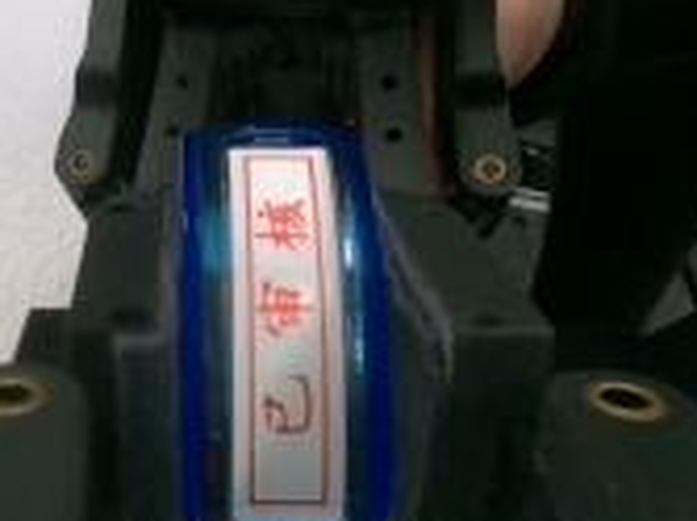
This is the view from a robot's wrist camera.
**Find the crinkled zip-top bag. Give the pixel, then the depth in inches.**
crinkled zip-top bag not visible

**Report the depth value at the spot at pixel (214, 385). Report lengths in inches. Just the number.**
3.9

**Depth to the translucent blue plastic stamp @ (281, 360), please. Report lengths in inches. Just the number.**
4.0

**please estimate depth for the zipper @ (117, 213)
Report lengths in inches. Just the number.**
zipper not found

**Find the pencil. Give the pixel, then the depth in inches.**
not in this picture

